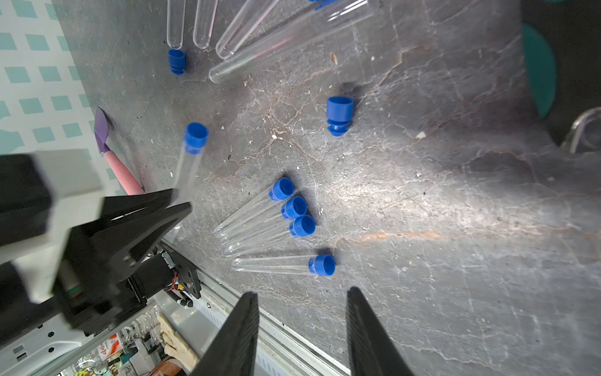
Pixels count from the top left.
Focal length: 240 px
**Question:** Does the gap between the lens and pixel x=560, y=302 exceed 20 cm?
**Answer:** no

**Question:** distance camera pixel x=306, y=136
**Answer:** 17.6 cm

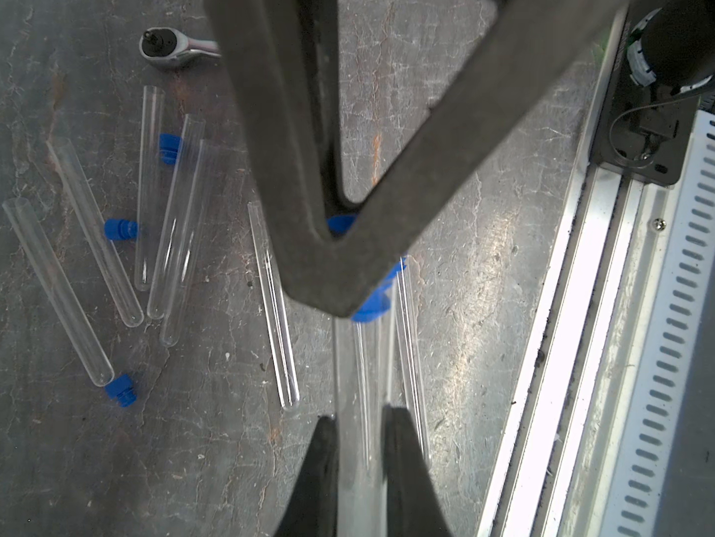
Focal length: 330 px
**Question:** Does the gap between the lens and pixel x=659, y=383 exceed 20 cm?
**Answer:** yes

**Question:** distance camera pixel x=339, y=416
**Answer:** 9.5 cm

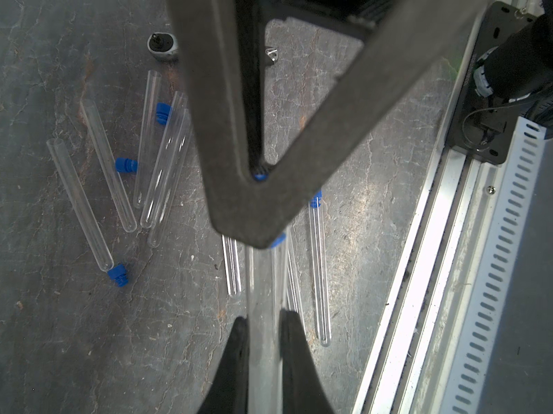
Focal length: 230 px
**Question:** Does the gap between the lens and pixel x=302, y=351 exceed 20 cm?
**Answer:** no

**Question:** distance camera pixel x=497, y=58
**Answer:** 26.7 cm

